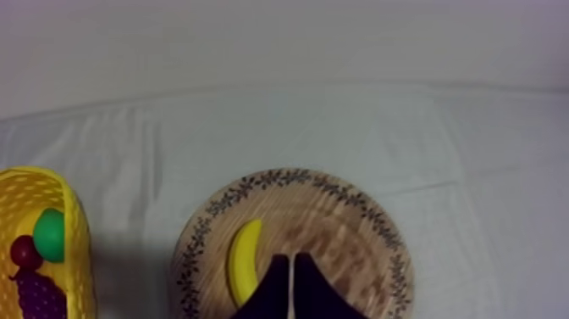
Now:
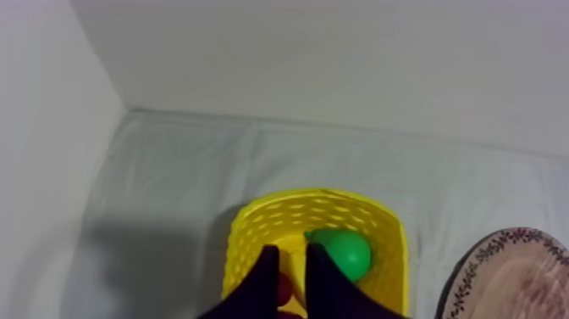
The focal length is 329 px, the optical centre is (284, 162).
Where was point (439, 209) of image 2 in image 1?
[167, 166]
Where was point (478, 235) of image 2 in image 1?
[216, 186]
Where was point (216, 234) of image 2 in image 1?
out of view
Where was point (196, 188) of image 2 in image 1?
out of view
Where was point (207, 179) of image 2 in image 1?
out of view
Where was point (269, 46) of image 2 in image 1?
out of view
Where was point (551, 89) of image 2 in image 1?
[282, 9]
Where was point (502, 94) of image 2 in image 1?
[217, 30]
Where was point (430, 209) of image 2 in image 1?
[157, 167]
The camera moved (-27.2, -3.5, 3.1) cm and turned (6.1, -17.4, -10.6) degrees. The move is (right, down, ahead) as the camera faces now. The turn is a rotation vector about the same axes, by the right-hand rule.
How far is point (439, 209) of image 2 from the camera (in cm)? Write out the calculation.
Same point in image 1: (167, 166)
Lens distortion: too large to triangulate
Estimated depth ≈ 46.8 cm
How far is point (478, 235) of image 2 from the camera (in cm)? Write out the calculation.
Same point in image 1: (216, 186)
Lens distortion: too large to triangulate
Estimated depth ≈ 44.3 cm
